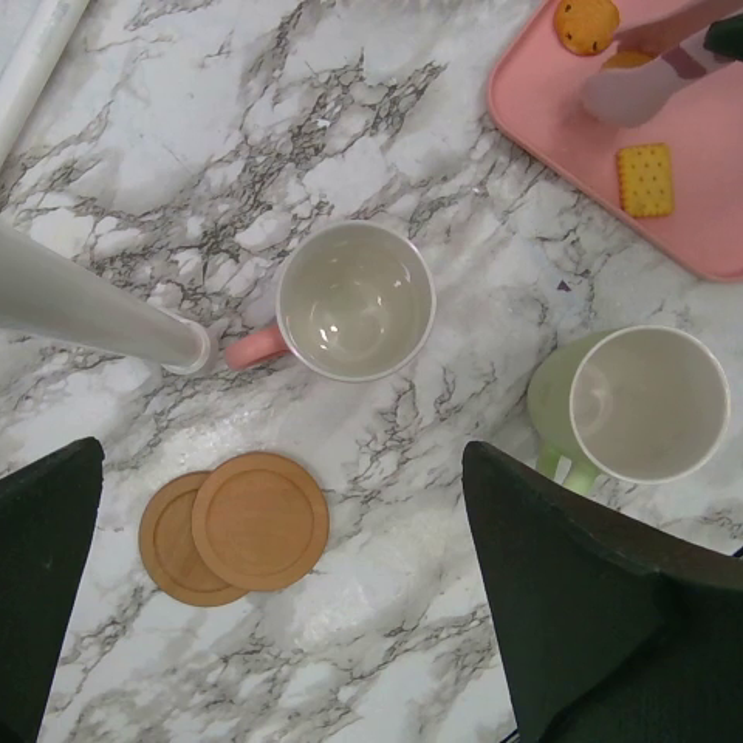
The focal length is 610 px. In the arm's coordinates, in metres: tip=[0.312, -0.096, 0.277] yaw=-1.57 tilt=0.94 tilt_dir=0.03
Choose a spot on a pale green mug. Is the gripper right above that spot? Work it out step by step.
Pale green mug: pixel (632, 401)
Spot straight below the gripper: (314, 433)
Error right in the picture ≈ 0.199 m
Error up in the picture ≈ 0.021 m
Picture right, in the arm's axes = (cos(yaw), sin(yaw)) = (cos(-1.57), sin(-1.57)) = (0.001, -1.000)
Picture up, in the arm's axes = (-sin(yaw), cos(yaw)) = (1.000, 0.001)
Move = error right × picture right + error up × picture up = 0.199 × (0.001, -1.000) + 0.021 × (1.000, 0.001) = (0.021, -0.199) m
Goal = tip + move = (0.312, -0.096) + (0.021, -0.199) = (0.333, -0.295) m
Distance to move = √(0.021² + (-0.199)²) = 0.200 m
Lined up (within 0.02 m)? 0.200 ≥ 0.02, so no
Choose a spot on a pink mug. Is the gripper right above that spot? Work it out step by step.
Pink mug: pixel (356, 301)
Spot straight below the gripper: (314, 433)
Error right in the picture ≈ 0.028 m
Error up in the picture ≈ 0.088 m
Picture right, in the arm's axes = (cos(yaw), sin(yaw)) = (cos(-1.57), sin(-1.57)) = (0.001, -1.000)
Picture up, in the arm's axes = (-sin(yaw), cos(yaw)) = (1.000, 0.001)
Move = error right × picture right + error up × picture up = 0.028 × (0.001, -1.000) + 0.088 × (1.000, 0.001) = (0.088, -0.028) m
Goal = tip + move = (0.312, -0.096) + (0.088, -0.028) = (0.400, -0.124) m
Distance to move = √(0.088² + (-0.028)²) = 0.092 m
Lined up (within 0.02 m)? 0.092 ≥ 0.02, so no
